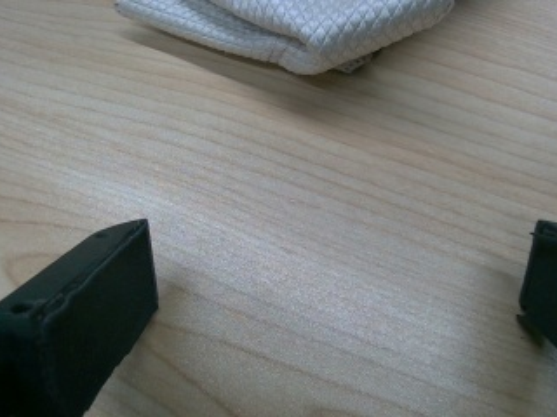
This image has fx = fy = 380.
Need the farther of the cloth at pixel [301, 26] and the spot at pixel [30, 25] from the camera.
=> the spot at pixel [30, 25]
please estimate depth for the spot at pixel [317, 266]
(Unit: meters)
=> 0.099 m
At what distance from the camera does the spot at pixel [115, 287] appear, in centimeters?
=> 6.9 cm
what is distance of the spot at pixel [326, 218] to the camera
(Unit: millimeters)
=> 105 mm
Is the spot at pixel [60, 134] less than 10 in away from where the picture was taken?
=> yep
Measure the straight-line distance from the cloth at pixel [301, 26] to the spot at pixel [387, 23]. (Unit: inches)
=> 0.9 in
